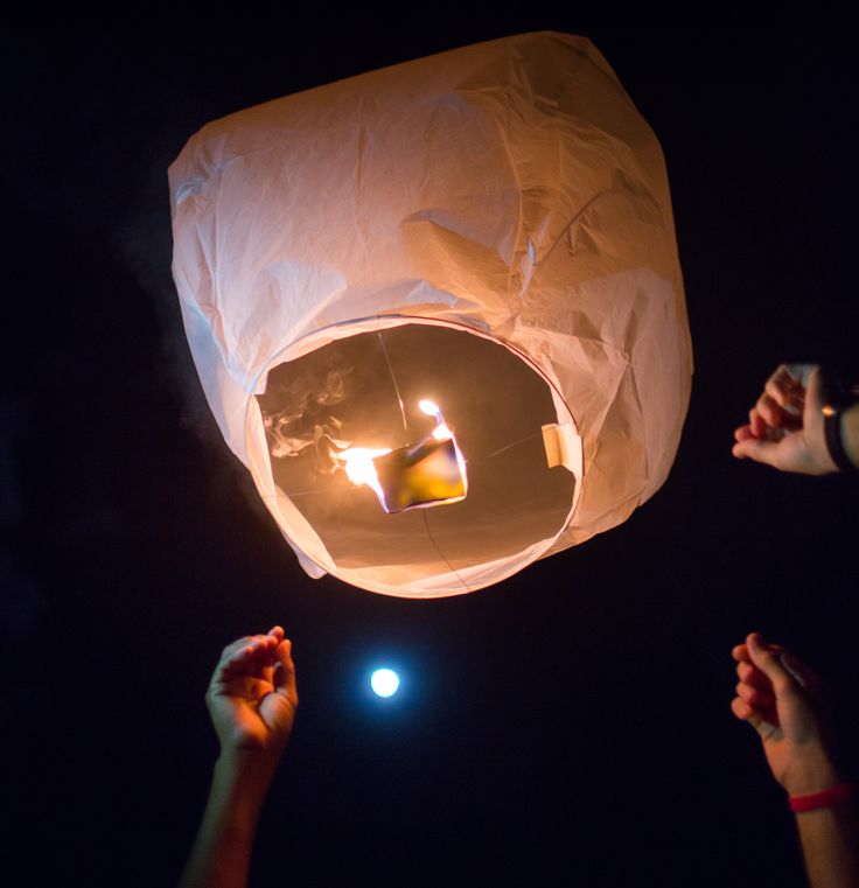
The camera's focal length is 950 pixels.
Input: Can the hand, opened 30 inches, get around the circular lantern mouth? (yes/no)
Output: Yes.
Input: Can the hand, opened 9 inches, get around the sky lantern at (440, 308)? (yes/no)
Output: No.
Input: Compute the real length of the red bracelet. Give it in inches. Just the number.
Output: 2.7
